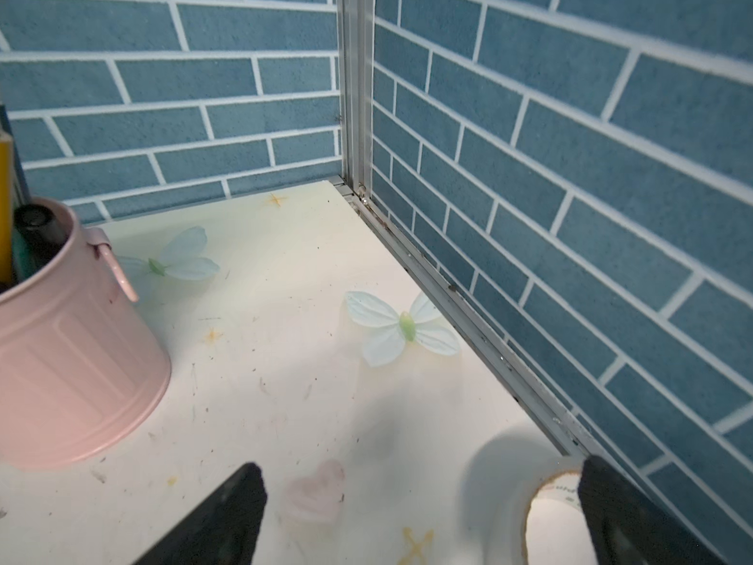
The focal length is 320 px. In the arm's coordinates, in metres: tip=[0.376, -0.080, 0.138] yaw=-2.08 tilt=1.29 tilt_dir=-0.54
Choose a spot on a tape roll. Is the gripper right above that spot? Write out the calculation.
Tape roll: at (523, 497)
Where the gripper would land: (392, 561)
Error right in the picture ~ 0.069 m
Error up in the picture ~ 0.022 m
Picture right, in the arm's axes = (cos(yaw), sin(yaw)) = (cos(-2.08), sin(-2.08)) = (-0.487, -0.873)
Picture up, in the arm's axes = (-sin(yaw), cos(yaw)) = (0.873, -0.487)
Move = error right * picture right + error up * picture up = 0.069 * (-0.487, -0.873) + 0.022 * (0.873, -0.487) = (-0.014, -0.071) m
New position = tip + move = (0.376, -0.080) + (-0.014, -0.071) = (0.362, -0.151) m
Distance to move = sqrt((-0.014)**2 + (-0.071)**2) = 0.072 m
Lined up (within 0.02 m)? 0.072 >= 0.02, so no
